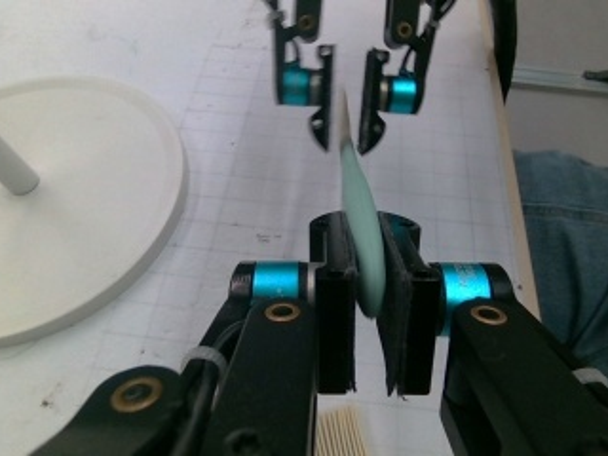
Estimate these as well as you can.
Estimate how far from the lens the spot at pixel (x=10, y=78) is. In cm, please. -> Estimated at 34.6 centimeters.
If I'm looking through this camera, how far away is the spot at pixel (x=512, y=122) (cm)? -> Approximately 113.3 centimeters.
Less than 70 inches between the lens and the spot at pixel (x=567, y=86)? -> yes
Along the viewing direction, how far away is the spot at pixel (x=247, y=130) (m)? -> Maybe 0.314 meters.
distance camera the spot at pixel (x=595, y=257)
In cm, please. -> Maybe 34.6 centimeters.
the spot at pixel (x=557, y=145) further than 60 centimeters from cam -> yes
